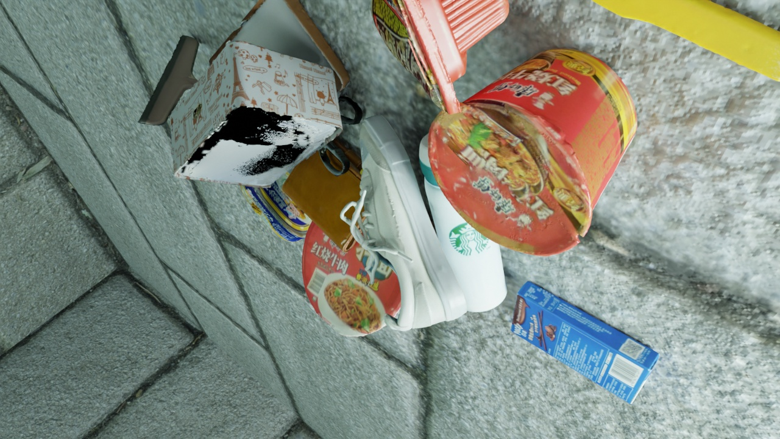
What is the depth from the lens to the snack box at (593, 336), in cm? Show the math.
Edge pixels: (515, 303), (647, 378)
Physical size parallel to the image plane ≈ 17.2 cm
Size in the image = √((647 - 515)² + (378 - 303)²) = 152 px
Focal length ≈ 560 px
Distance = focal length × physical size / size in the image = 560 × 17.2 / 152 = 63.4 cm
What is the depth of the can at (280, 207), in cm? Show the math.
Edge pixels: (241, 186), (304, 236)
Physical size parallel to the image plane ≈ 13.1 cm
Size in the image = √((304 - 241)² + (236 - 186)²) = 80 px
Distance = focal length × physical size / size in the image = 560 × 13.1 / 80 = 91.7 cm
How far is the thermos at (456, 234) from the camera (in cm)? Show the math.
Edge pixels: (424, 136), (495, 306)
Physical size parallel to the image plane ≈ 19.8 cm
Size in the image = √((495 - 424)² + (306 - 136)²) = 184 px
Distance = focal length × physical size / size in the image = 560 × 19.8 / 184 = 60.3 cm
